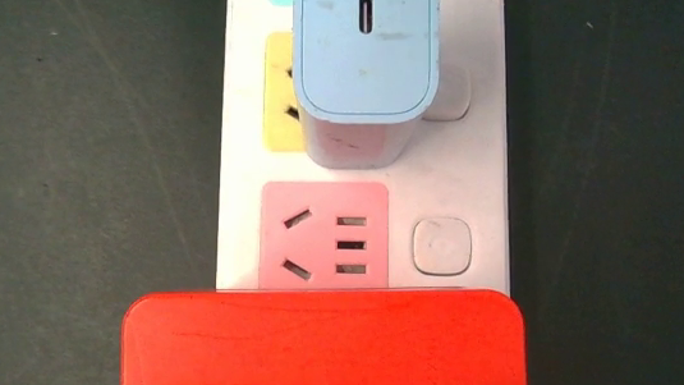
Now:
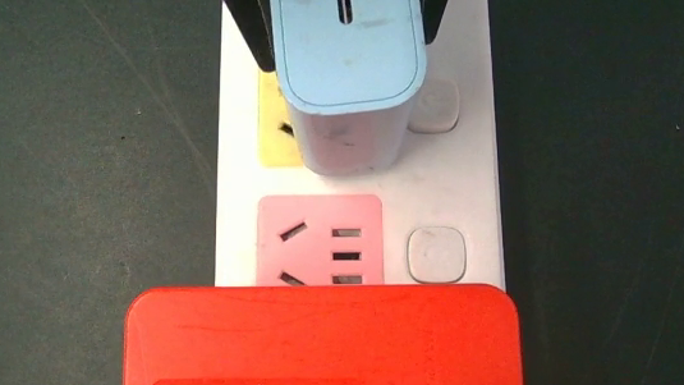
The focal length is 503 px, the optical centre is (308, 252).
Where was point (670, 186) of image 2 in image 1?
[583, 82]
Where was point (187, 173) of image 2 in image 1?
[105, 92]
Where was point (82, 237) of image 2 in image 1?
[4, 161]
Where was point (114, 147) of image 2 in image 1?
[31, 70]
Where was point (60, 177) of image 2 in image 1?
out of view
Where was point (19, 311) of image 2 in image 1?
out of view
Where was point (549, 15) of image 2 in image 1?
out of view
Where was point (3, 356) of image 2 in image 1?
out of view
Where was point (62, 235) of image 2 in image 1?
out of view
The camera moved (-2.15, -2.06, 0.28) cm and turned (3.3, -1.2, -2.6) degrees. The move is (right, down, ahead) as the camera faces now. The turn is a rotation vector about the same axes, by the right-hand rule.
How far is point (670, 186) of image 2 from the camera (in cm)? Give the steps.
Same point in image 1: (583, 82)
Lens distortion: small
Without the rotation = (583, 82) rotated by (-3.3, 1.2, 2.6) degrees = (599, 125)
Shift in x = 599 - 670 = -71 px
Pixels from centre = 599 - 308 = 291 px
Depth = (focal length · move right - pixels from centre · move ahead) / shift = (503 · (-2.15) - 291 · 0.28) / (-71) = (-1081.45 - 81.48) / (-71) = -1162.93 / (-71) = 16.4 cm
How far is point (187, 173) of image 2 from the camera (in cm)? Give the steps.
Same point in image 1: (105, 92)
Lens distortion: small
Without the rotation = (105, 92) rotated by (-3.3, 1.2, 2.6) degrees = (127, 116)
Shift in x = 127 - 187 = -60 px
Pixels from centre = 127 - 308 = -181 px
Depth = (focal length · move right - pixels from centre · move ahead) / shift = (503 · (-2.15) - (-181) · 0.28) / (-60) = (-1081.45 - (-50.68)) / (-60) = -1030.77 / (-60) = 17.2 cm
